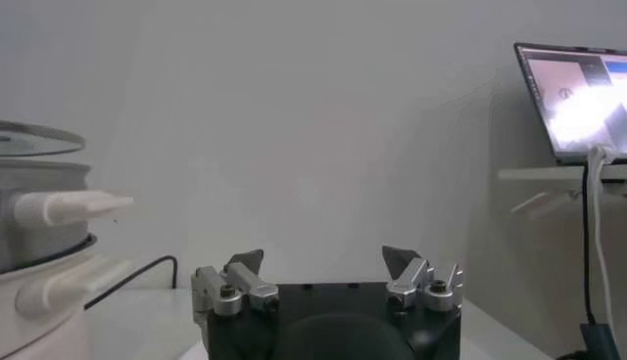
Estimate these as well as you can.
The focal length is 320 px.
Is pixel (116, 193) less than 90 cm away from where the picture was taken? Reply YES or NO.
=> YES
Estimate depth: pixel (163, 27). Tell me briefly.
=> 61.0 cm.
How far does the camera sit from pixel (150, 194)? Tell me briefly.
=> Depth: 60.4 cm.
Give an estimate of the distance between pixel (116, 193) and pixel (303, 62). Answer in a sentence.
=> The distance is about 43.3 cm.
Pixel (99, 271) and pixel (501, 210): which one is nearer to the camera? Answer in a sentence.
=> It looks like pixel (99, 271) is nearer.
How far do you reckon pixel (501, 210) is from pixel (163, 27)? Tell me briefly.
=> Looks like 75.7 cm.
